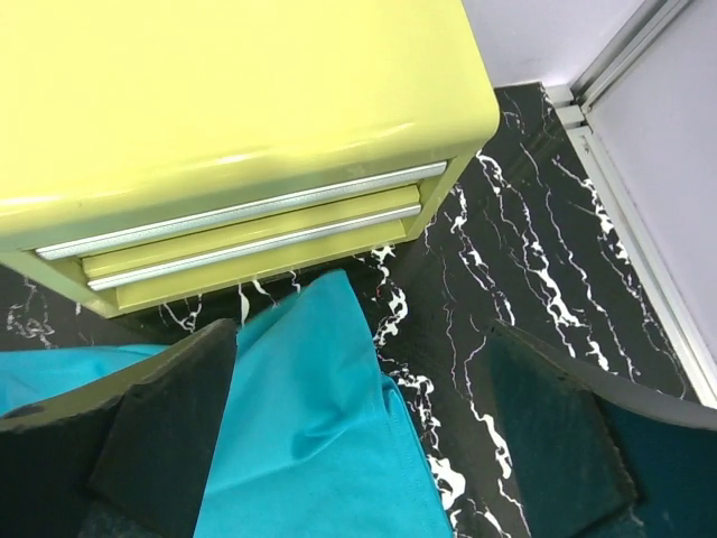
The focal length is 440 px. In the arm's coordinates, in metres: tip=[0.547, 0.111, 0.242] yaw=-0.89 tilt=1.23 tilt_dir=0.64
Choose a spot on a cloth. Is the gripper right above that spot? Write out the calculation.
Cloth: at (319, 456)
Going straight down, the gripper lands at: (328, 391)
Error right in the picture ≈ -0.005 m
Error up in the picture ≈ -0.047 m
Picture right, in the arm's axes = (cos(yaw), sin(yaw)) = (cos(-0.89), sin(-0.89)) = (0.629, -0.777)
Picture up, in the arm's axes = (-sin(yaw), cos(yaw)) = (0.777, 0.629)
Move = error right · picture right + error up · picture up = -0.005 · (0.629, -0.777) + (-0.047) · (0.777, 0.629) = (-0.040, -0.026) m
Goal = tip + move = (0.547, 0.111) + (-0.040, -0.026) = (0.507, 0.085) m
Length of the move = √((-0.040)² + (-0.026)²) = 0.048 m
Lined up (within 0.02 m)? 0.048 ≥ 0.02, so no
